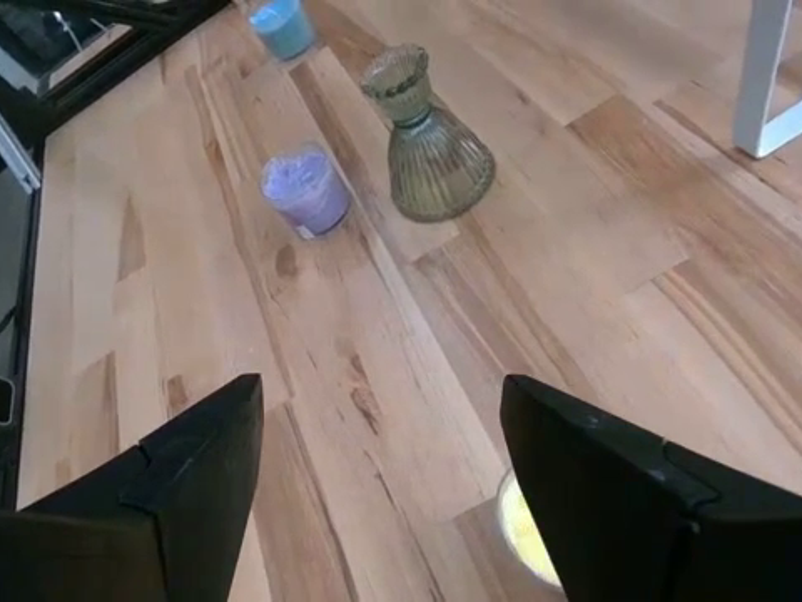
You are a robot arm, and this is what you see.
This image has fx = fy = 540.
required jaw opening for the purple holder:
4.9 centimetres
